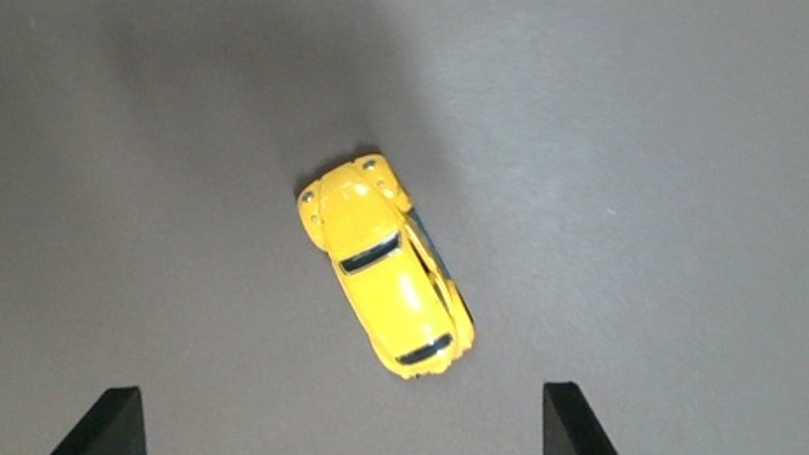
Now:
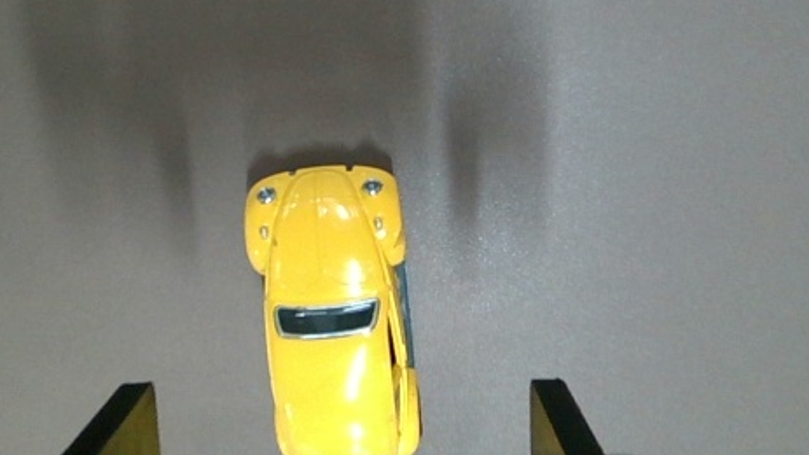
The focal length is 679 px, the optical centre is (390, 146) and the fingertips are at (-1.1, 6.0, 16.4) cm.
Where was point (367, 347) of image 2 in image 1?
[402, 260]
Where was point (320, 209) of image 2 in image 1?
[344, 192]
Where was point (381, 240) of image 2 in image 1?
[390, 197]
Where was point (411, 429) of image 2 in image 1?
[462, 315]
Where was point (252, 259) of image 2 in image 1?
[316, 243]
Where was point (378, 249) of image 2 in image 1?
[389, 202]
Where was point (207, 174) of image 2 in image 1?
[268, 203]
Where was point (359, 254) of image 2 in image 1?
[377, 208]
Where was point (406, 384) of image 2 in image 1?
[443, 283]
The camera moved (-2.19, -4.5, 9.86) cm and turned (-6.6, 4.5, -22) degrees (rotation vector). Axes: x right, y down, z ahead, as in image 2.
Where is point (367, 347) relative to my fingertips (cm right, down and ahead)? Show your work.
In image 1: (402, 260)
Lens distortion: small
Corrected for the turn = (402, 260) rotated by (6.6, -4.5, 22) degrees = (322, 169)
Parallax in y = 169 - 347 = -178 px
Pixels from centre = 169 - 146 = 23 px
Depth = (focal length * move down - pixels from centre * move ahead) / parallax = (679 * (-4.5) - 23 * 9.86) / (-178) = (-3055.5 - 226.78) / (-178) = -3282.28 / (-178) = 18.4 cm
Right of the camera = (x - centre x) * depth / focal length = (367 - 390) * 18.4 / 679 = -0.6 cm
Down from the camera = (y - centre y) * depth / focal length = (347 - 146) * 18.4 / 679 = 5.4 cm
From the fingertips = (right, down, depth) - fingertips = (-0.6, 5.4, 18.4) - (-1.1, 6.0, 16.4) = (0.5, -0.6, 2.0) cm
Would closing now pinch that exact spot? no
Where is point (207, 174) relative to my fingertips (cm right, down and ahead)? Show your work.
In image 1: (268, 203)
Lens distortion: small
Corrected for the turn = (268, 203) rotated by (6.6, -4.5, 22) degrees = (215, 66)
Parallax in y = 66 - 174 = -108 px
Pixels from centre = 66 - 146 = -80 px
Depth = (focal length * move down - pixels from centre * move ahead) / parallax = (679 * (-4.5) - (-80) * 9.86) / (-108) = (-3055.5 - (-788.8)) / (-108) = -2266.7 / (-108) = 21.0 cm
Right of the camera = (x - centre x) * depth / focal length = (207 - 390) * 21.0 / 679 = -5.7 cm
Down from the camera = (y - centre y) * depth / focal length = (174 - 146) * 21.0 / 679 = 0.9 cm
From the fingertips = (right, down, depth) - fingertips = (-5.7, 0.9, 21.0) - (-1.1, 6.0, 16.4) = (-4.6, -5.1, 4.6) cm
Would closing now pinch that exact spot? no
